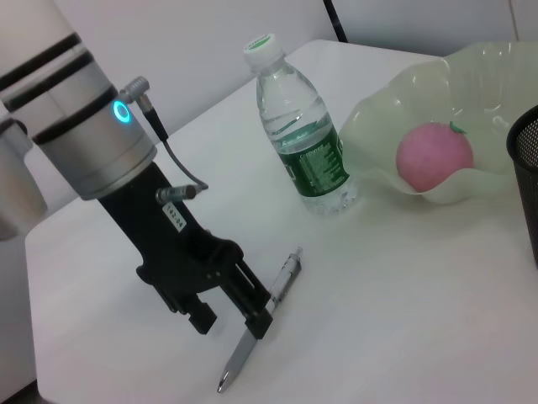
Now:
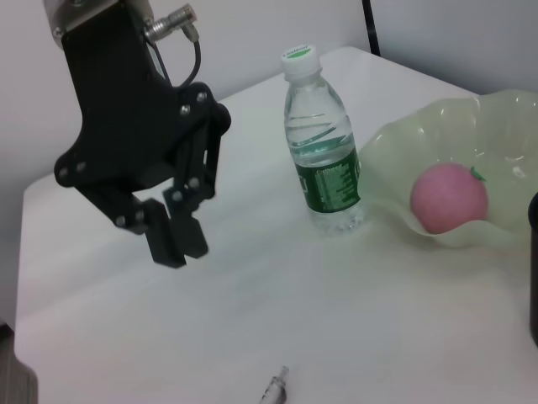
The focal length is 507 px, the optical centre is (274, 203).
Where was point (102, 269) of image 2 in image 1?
[111, 296]
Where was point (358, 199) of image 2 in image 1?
[347, 176]
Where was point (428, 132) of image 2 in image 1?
[403, 100]
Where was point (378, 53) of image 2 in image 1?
[345, 40]
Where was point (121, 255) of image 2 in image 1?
[127, 278]
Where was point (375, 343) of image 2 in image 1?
[387, 309]
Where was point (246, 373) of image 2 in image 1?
[267, 363]
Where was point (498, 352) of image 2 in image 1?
[508, 292]
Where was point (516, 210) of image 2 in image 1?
[502, 157]
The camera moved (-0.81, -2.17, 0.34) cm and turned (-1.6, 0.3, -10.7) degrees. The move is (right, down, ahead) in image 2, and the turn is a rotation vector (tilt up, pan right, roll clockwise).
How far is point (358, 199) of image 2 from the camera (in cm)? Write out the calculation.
Same point in image 1: (347, 176)
Lens distortion: small
Corrected for the turn = (347, 176) rotated by (1.6, -0.3, 10.7) degrees = (349, 176)
Disparity in y = 176 − 199 = -23 px
Pixels from centre = 176 − 203 = -27 px
Depth = (focal length × move down − pixels from centre × move ahead) / disparity = (507 × (-2.17) − (-27) × 0.34) / (-23) = (-1100.19 − (-9.18)) / (-23) = -1091.01 / (-23) = 47.4 cm
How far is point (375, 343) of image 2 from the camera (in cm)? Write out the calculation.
Same point in image 1: (387, 309)
Lens distortion: small
Corrected for the turn = (387, 309) rotated by (1.6, -0.3, 10.7) degrees = (363, 313)
Disparity in y = 313 − 343 = -30 px
Pixels from centre = 313 − 203 = 110 px
Depth = (focal length × move down − pixels from centre × move ahead) / disparity = (507 × (-2.17) − 110 × 0.34) / (-30) = (-1100.19 − 37.4) / (-30) = -1137.59 / (-30) = 37.9 cm
